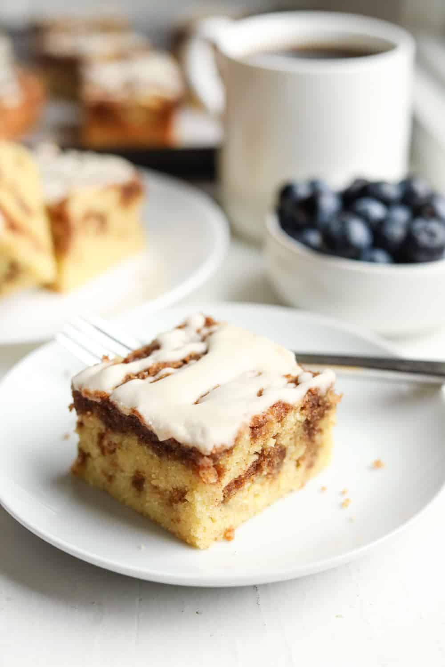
In this image, is the blueberry at pixel x=347, y=235 over 40 inches away from the camera?
[A] Yes
[B] No
Answer:
[B] No
Are the camera and the white mug at pixel x=303, y=103 separated by more than 30 inches?
[A] Yes
[B] No
Answer:
[B] No
Is it the point at x=84, y=167 or the point at x=366, y=492 that's closer to the camera?
[A] the point at x=366, y=492
[B] the point at x=84, y=167
Answer:
[A] the point at x=366, y=492
Measure the straight-line distance from the white mug at pixel x=303, y=103 to the blueberry at pixel x=347, y=235.
[A] 2.0 inches
[B] 3.3 inches
Answer:
[B] 3.3 inches
How far into the scene is the mug handle at pixel x=205, y=63, counting from the camera?
[A] 22.4 inches
[B] 39.4 inches
Answer:
[A] 22.4 inches
Give me the depth of the point at x=391, y=488.
[A] 26.2 inches
[B] 13.7 inches
Answer:
[B] 13.7 inches
Say whether the point at x=378, y=227 is located less than 7 inches from the camera that shot this.
[A] Yes
[B] No
Answer:
[B] No
I'd like to know the distance between the mug handle at pixel x=205, y=63 and the point at x=84, y=167.
[A] 11.5 inches
[B] 2.3 inches
[C] 6.7 inches
[D] 3.9 inches
Answer:
[D] 3.9 inches
